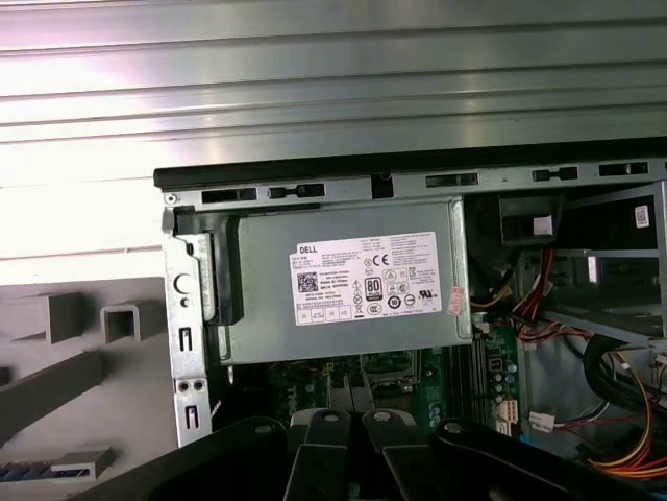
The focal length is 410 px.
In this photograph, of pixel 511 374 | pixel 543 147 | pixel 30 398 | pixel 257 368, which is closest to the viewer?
pixel 543 147

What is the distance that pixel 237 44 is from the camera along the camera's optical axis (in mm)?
366

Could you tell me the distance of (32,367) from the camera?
14.11 inches

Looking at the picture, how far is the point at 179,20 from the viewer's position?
0.36 m

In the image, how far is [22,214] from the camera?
364 millimetres

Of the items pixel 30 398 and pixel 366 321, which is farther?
pixel 30 398

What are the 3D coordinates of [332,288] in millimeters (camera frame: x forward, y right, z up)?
(217, 1, -16)

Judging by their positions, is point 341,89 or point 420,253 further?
point 341,89

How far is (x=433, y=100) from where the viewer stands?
372 millimetres

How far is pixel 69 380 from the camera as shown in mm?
316

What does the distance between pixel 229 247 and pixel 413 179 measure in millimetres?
98

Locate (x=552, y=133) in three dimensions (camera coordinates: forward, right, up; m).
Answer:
(0.375, 0.203, 0.115)

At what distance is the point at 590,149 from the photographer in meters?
0.21

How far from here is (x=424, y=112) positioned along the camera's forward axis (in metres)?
0.37

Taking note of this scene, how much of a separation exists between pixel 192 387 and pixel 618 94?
0.43 metres

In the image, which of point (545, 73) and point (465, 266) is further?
point (545, 73)

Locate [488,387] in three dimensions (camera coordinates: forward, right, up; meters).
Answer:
(0.361, 0.138, -0.113)

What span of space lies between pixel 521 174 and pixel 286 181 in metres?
0.12

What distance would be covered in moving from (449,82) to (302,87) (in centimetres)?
13.3

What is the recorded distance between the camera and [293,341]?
216 mm

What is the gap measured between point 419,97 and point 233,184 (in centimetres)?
23.6

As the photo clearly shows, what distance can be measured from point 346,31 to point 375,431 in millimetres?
359

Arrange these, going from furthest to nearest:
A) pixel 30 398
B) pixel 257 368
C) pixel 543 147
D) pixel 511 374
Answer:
1. pixel 511 374
2. pixel 257 368
3. pixel 30 398
4. pixel 543 147
